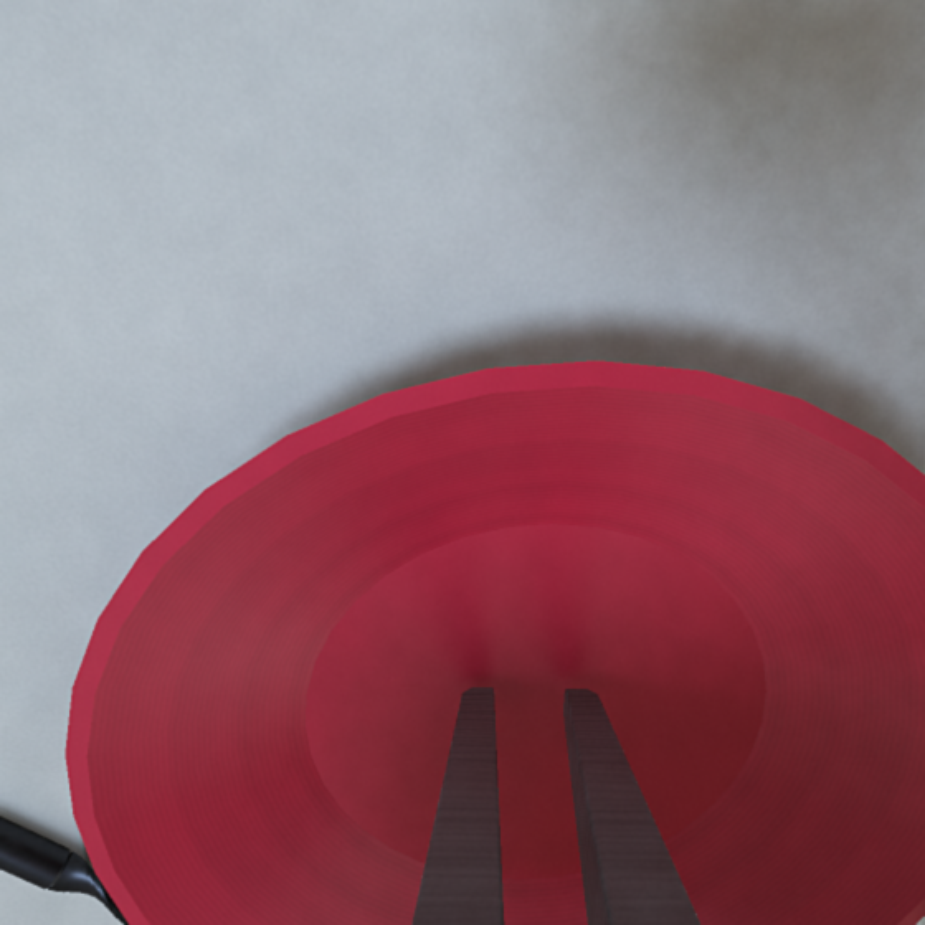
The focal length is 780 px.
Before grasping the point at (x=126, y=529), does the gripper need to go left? Yes
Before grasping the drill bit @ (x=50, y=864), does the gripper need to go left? Yes
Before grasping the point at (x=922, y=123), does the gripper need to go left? No
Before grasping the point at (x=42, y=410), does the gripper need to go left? Yes
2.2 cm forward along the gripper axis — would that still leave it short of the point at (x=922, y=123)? No
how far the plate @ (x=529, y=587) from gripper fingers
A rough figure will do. 2 cm
